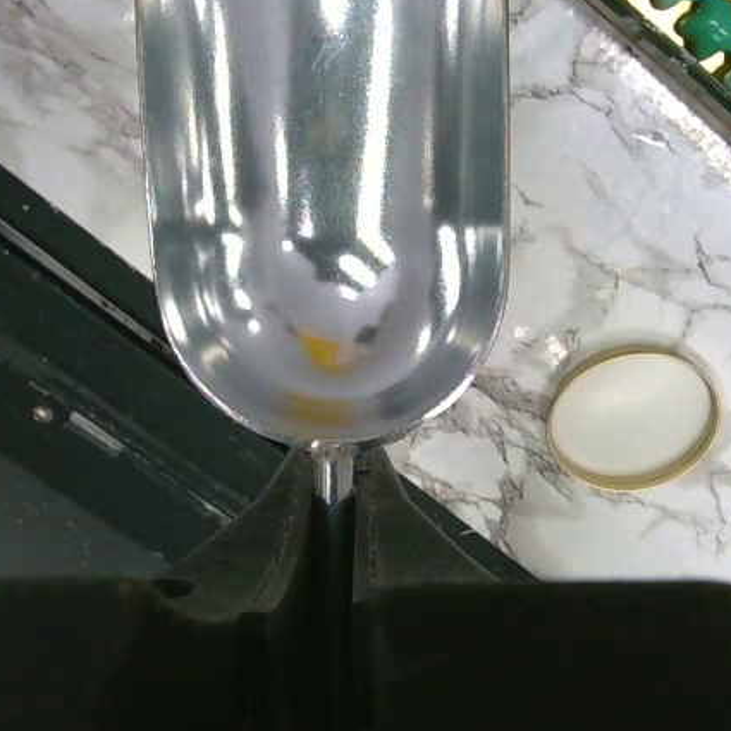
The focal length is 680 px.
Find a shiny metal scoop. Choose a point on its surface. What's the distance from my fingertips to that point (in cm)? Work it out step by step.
Where the fingertips would meet: at (343, 457), depth ≈ 14.9 cm
Shiny metal scoop: at (325, 88), depth ≈ 10.9 cm
Forward = object depth − fingertip depth = 10.9 − 14.9 = -4.0 cm
Right of the fingertips ≈ -0.1 cm
Down from the fingertips ≈ -6.5 cm
Total distance = √(forward² + right² + down²) = √((-4.0)² + (-0.1)² + (-6.5)²) = 7.6 cm
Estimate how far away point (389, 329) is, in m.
0.118
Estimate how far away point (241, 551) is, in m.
0.085
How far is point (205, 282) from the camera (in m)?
0.115
